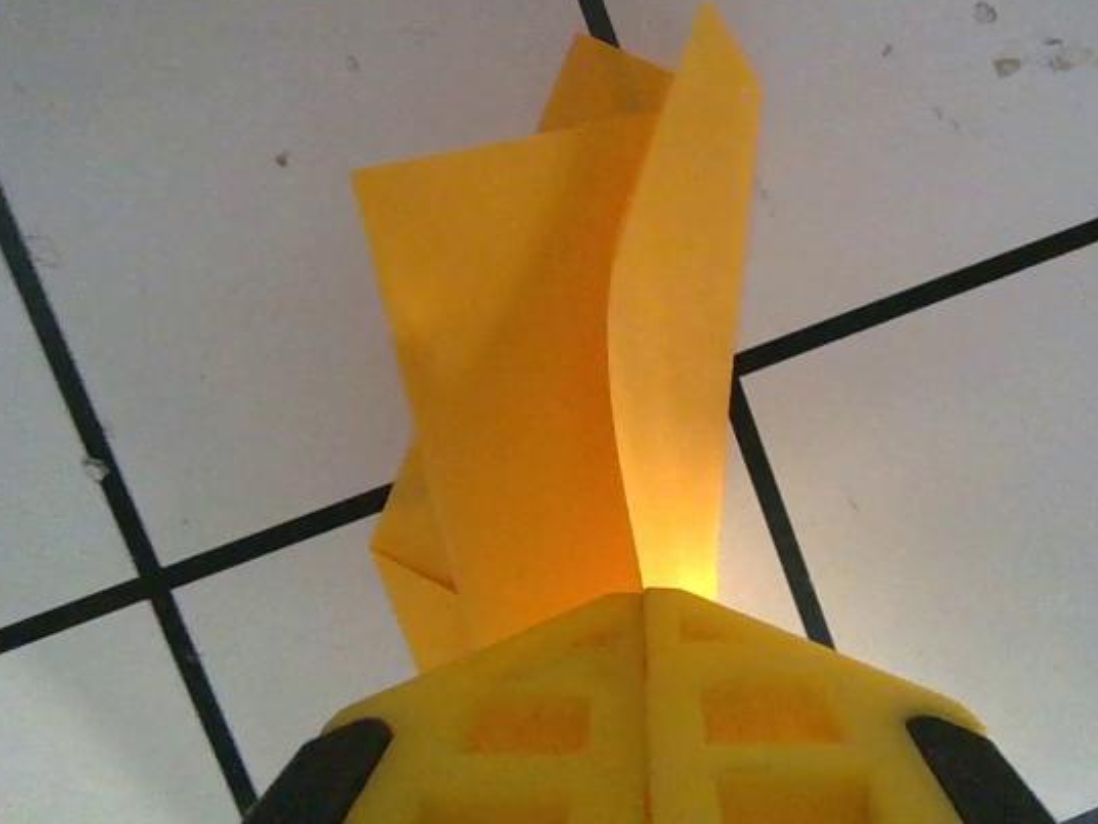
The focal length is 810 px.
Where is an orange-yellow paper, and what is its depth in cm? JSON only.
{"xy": [560, 265], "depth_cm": 12.5}
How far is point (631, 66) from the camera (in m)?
0.132
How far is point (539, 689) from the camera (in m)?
0.071
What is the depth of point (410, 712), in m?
0.066
